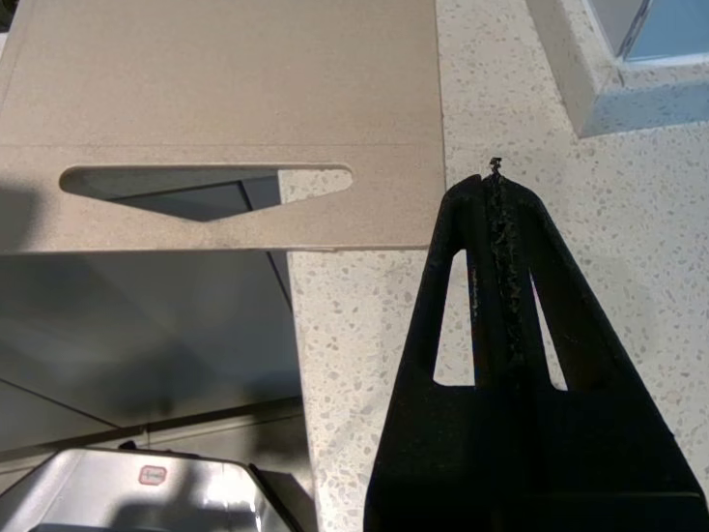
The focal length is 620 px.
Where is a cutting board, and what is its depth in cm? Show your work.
Location: (224, 34)
Opposite edges: (0, 61), (436, 56)
Span in pixels = sqrt((436 - 0)**2 + (61 - 56)**2) = 436 px
Physical span ~ 25.1 cm
Distance from the camera = focal length * physical span / span in pixels = 620 * 25.1 / 436 = 35.7 cm
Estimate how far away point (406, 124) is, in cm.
35.4
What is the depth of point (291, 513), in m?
0.821
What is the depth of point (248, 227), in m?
0.314
